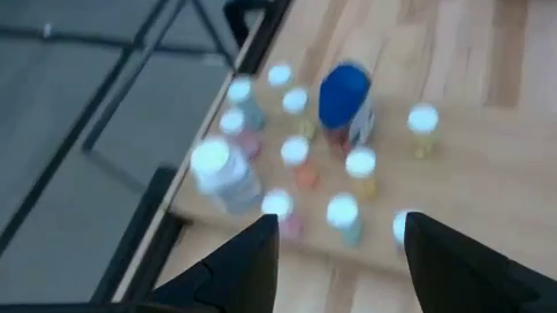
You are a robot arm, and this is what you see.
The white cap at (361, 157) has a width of three centimetres.
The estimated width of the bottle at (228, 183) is five centimetres.
